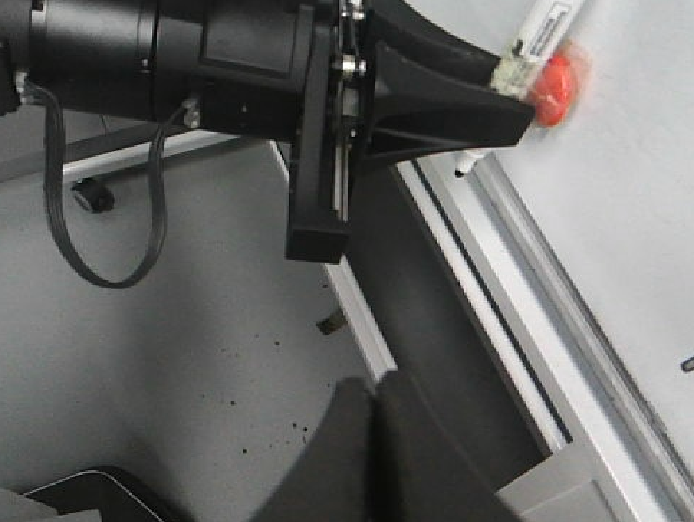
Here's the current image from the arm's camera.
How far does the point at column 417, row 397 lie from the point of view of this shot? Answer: ~10.1 centimetres
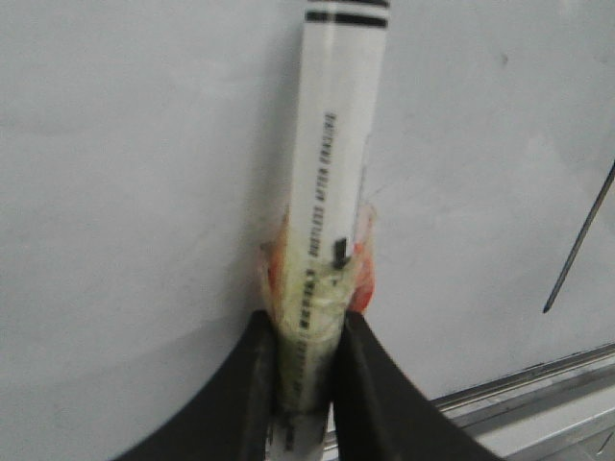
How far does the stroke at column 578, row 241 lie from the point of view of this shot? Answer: ~17.8 centimetres
